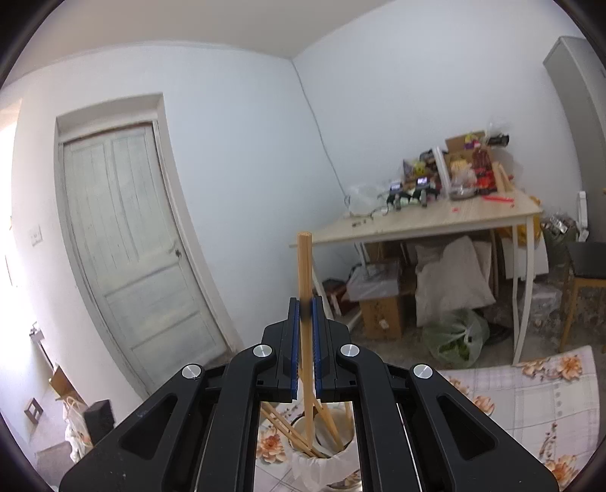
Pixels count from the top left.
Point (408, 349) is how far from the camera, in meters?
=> 1.11
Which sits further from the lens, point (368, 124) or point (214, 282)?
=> point (368, 124)
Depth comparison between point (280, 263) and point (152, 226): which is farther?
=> point (280, 263)
